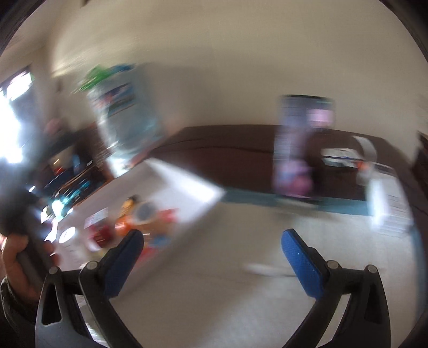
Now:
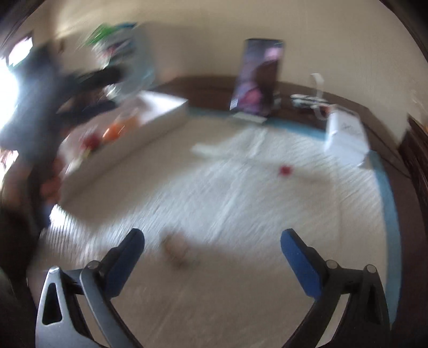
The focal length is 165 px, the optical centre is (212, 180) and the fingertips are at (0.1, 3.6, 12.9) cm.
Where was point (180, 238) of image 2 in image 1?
out of view
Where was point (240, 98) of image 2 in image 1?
[284, 180]
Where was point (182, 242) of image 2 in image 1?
out of view
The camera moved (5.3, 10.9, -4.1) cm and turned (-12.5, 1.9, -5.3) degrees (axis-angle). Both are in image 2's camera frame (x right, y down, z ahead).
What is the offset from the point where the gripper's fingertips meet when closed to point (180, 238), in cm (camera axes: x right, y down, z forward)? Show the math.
In image 1: out of view, so can't triangulate
Estimated depth ≈ 13.0 cm
Right of the camera ≈ -2.7 cm
Down from the camera ≈ 4.9 cm
From the fingertips = (right, down, depth) − fingertips = (-2.7, 4.9, 13.0) − (0.1, 3.6, 12.9) = (-2.8, 1.3, 0.1) cm
Between the fingers? maybe
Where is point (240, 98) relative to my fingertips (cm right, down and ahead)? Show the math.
In image 1: (284, 180)
Lens distortion: too large to triangulate
Estimated depth ≈ 27.3 cm
Right of the camera ≈ 5.0 cm
Down from the camera ≈ -14.9 cm
From the fingertips = (right, down, depth) − fingertips = (5.0, -14.9, 27.3) − (0.1, 3.6, 12.9) = (4.9, -18.5, 14.4) cm
Between the fingers? no
